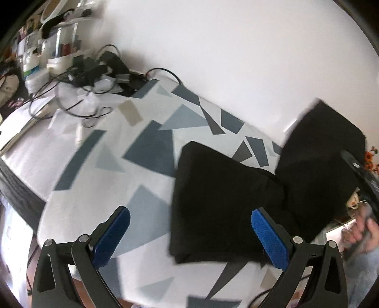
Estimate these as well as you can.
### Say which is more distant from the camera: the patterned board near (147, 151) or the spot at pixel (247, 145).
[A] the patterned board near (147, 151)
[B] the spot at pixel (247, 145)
B

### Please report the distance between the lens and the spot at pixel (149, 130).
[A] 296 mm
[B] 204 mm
A

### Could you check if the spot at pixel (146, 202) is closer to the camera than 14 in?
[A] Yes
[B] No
A

